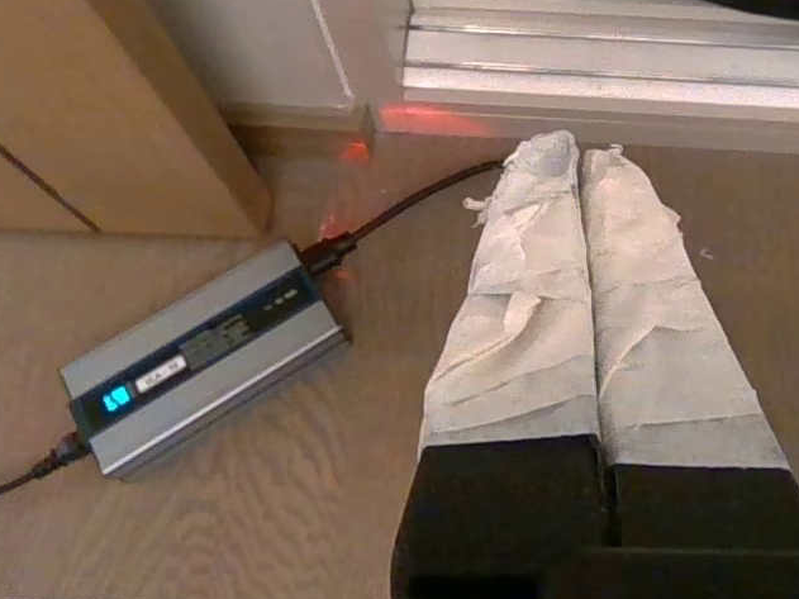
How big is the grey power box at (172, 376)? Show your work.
Physical size ~ 21.2 cm
Edge pixels: (78, 432), (318, 292)
Size in the image = sqrt((318 - 78)**2 + (432 - 292)**2) = 278 px
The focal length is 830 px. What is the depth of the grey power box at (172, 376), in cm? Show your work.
Distance from the camera = focal length * physical size / size in the image = 830 * 21.2 / 278 = 63.3 cm
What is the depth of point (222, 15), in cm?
63.0
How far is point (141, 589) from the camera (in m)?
0.642
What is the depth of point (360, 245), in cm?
76.0
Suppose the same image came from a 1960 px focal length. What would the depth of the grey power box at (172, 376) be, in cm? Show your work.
Distance from the camera = focal length * physical size / size in the image = 1960 * 21.2 / 278 = 149.5 cm
